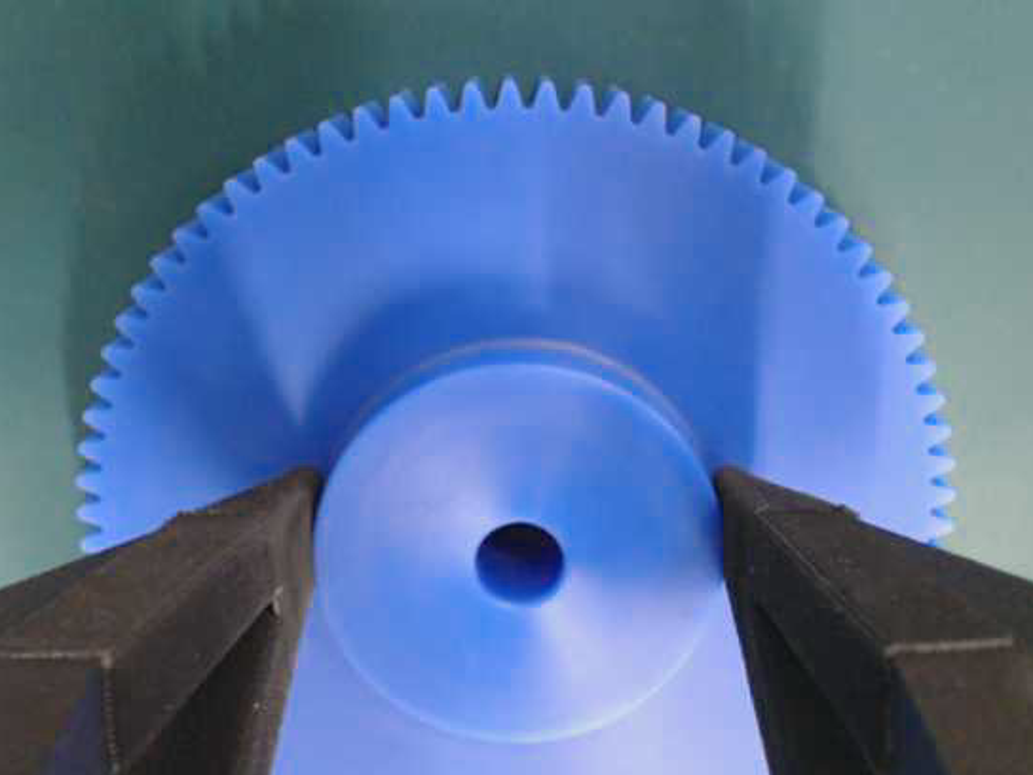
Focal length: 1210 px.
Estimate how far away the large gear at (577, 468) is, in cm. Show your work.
Real span: about 11.7 cm
Endpoints: (79, 478), (949, 461)
Span in the image = sqrt((949 - 79)^2 + (478 - 461)^2) = 870 px
Depth = focal length * real span / span in the image = 1210 * 11.7 / 870 = 16.3 cm
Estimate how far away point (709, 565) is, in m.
0.156
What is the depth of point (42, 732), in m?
0.090
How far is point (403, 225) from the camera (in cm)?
15.1
